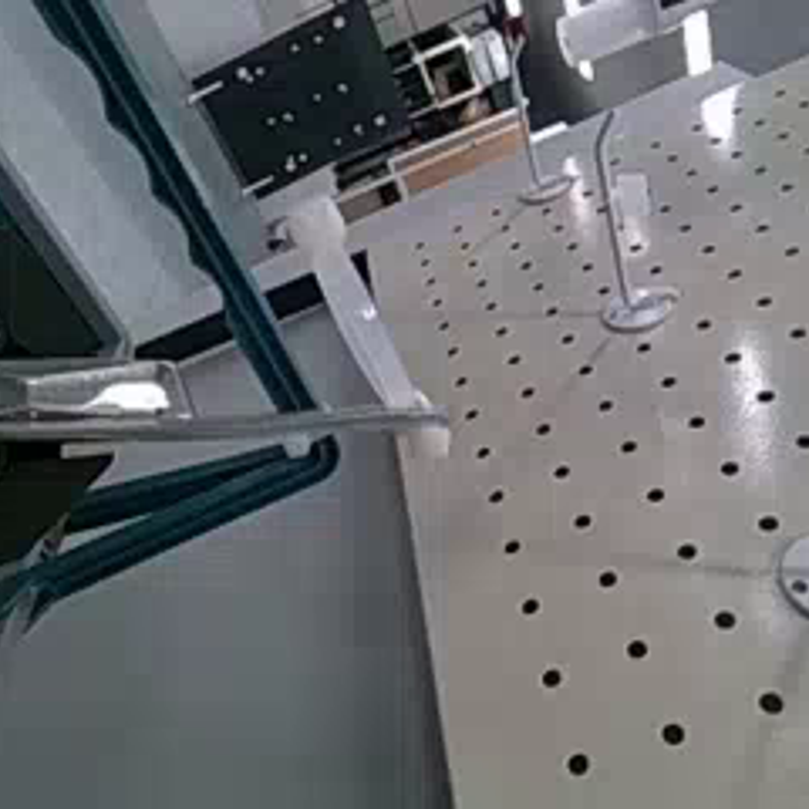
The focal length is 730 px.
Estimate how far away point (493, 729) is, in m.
0.23
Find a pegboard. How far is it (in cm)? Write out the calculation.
Position in the image: (305, 106)
Edge pixels: (226, 141), (386, 61)
Span in pixels = √((386 − 226)² + (141 − 61)²) = 179 px
Actual span ≈ 113.0 cm
Distance from the camera = focal length × actual span ÷ span in pixels = 730 × 113.0 ÷ 179 = 460.8 cm
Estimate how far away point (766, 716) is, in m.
0.20
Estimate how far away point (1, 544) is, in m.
0.12
